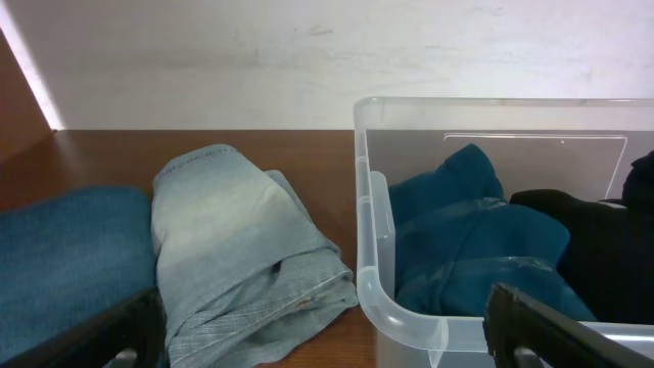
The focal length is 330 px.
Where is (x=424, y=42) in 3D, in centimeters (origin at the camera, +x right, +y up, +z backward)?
(15.7, 23.3, -54.0)

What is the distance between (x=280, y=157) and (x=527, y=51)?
0.442m

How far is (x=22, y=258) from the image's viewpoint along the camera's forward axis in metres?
0.268

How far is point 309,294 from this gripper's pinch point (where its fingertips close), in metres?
0.171

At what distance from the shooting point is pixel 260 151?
1.809 feet

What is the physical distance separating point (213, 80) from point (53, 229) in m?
0.371

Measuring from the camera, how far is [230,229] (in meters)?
0.309

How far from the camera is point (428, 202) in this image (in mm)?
306

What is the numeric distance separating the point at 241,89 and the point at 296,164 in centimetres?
18.9

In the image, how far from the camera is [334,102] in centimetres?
59.8

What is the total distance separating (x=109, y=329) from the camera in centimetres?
7.2

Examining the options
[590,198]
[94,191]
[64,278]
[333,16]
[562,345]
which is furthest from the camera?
[333,16]

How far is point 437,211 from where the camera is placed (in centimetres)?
29.2

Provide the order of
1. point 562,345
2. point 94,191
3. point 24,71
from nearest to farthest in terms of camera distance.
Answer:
point 562,345 → point 94,191 → point 24,71

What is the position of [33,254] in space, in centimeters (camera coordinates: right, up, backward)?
(-24.3, -5.7, -27.1)

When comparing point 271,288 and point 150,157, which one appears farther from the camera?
point 150,157

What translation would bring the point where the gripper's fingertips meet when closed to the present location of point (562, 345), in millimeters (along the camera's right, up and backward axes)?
(48, 2, 30)

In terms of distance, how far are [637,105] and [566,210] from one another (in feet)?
0.511

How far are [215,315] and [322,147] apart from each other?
1.215ft

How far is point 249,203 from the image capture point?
1.098 ft

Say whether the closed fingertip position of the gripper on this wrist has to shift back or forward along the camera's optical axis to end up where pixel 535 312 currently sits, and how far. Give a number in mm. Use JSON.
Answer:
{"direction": "back", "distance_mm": 21}

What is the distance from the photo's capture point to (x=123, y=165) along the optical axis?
0.517 m

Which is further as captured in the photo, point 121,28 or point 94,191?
point 121,28

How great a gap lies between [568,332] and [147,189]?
0.492 metres

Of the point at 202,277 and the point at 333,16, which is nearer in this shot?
the point at 202,277

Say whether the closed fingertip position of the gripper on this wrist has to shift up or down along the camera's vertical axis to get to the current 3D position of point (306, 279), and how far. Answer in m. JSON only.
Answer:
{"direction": "down", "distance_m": 0.041}

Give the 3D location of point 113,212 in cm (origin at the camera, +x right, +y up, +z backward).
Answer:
(-20.6, -2.6, -31.6)
